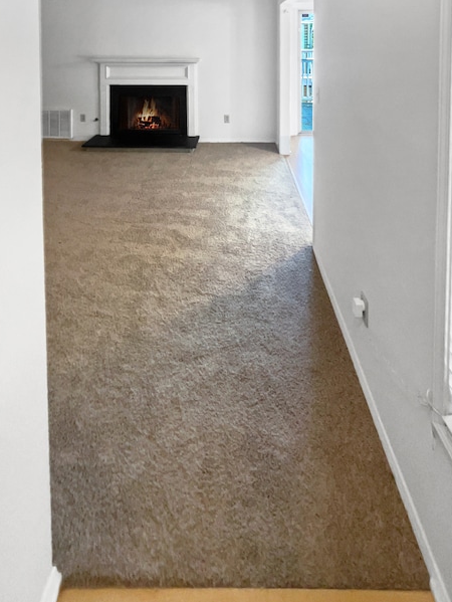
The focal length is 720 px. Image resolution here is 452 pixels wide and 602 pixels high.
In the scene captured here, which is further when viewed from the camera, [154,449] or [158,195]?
[158,195]

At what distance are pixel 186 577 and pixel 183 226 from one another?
4.04 metres

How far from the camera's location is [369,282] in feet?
10.0

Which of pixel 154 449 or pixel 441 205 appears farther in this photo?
pixel 154 449

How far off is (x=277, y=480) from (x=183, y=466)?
33 cm

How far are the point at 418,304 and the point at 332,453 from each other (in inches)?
28.5

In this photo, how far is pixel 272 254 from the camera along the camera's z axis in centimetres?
508

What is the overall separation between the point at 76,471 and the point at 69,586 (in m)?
0.56

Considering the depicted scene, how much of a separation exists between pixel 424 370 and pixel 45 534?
116 cm

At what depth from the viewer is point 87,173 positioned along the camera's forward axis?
26.3 ft

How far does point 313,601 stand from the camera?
76.4 inches

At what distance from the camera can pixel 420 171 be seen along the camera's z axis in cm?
216

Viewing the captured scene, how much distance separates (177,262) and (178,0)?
249 inches

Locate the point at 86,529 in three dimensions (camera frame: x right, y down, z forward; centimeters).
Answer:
(-42, 69, 222)

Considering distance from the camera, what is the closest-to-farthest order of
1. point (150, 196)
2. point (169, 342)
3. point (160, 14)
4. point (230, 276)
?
point (169, 342) → point (230, 276) → point (150, 196) → point (160, 14)

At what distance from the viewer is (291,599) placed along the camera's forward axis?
195 cm

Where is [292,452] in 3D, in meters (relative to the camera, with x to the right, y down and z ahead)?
(0.24, 0.55, 2.65)

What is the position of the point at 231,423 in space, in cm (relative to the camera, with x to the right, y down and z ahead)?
(2, 48, 284)

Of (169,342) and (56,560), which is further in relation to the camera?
(169,342)

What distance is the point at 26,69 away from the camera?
1575 mm

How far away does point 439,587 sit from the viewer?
1937 millimetres

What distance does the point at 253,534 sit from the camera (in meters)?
2.21

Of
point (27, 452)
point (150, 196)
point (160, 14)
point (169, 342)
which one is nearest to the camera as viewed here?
point (27, 452)
